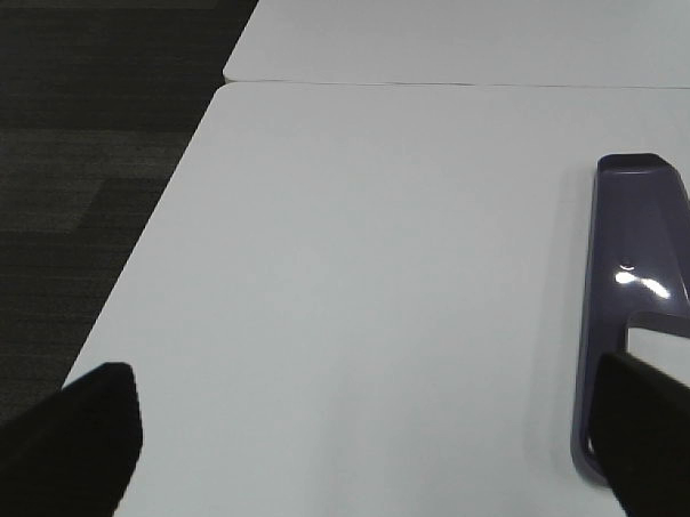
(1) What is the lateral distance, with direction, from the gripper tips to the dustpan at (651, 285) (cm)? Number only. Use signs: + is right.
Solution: +22.8
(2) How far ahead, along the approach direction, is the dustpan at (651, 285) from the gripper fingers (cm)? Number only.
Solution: 29.8
